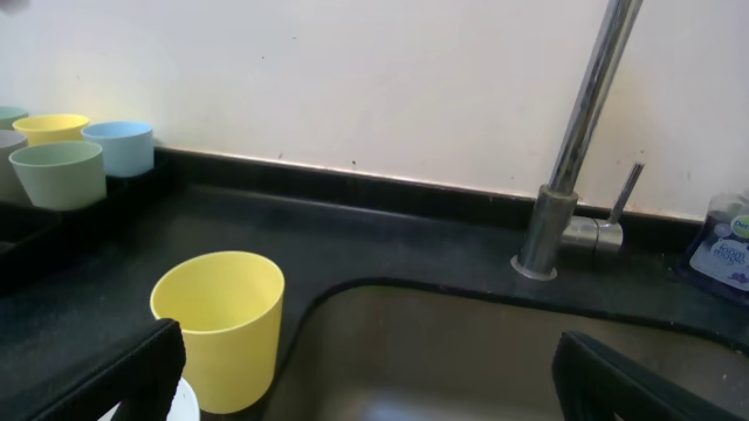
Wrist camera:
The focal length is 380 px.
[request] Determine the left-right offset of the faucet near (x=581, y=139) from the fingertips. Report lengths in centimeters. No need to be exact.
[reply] right by 18 centimeters
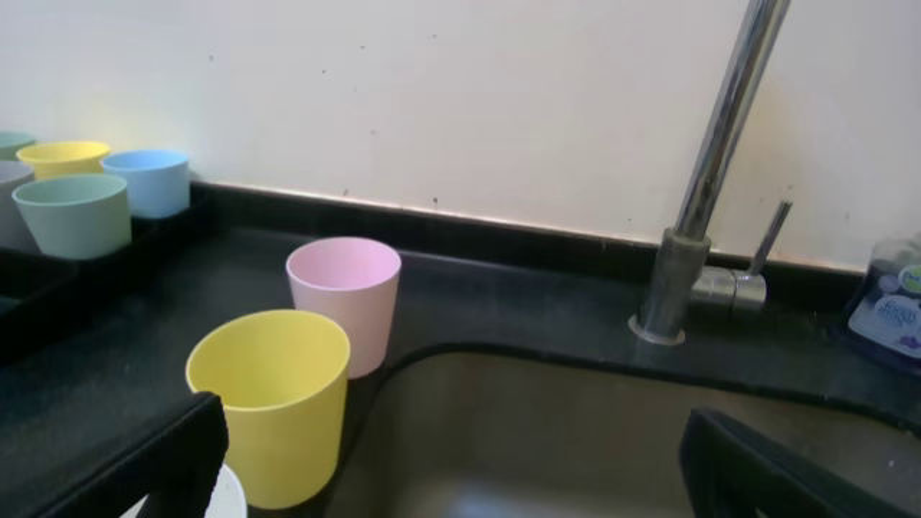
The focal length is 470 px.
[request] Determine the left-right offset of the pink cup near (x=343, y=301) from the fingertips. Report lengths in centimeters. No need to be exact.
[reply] left by 8 centimeters
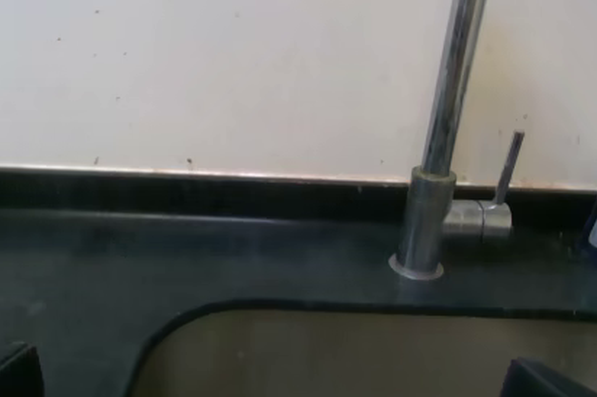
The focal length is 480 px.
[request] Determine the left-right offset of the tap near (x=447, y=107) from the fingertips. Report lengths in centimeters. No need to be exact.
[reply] right by 13 centimeters
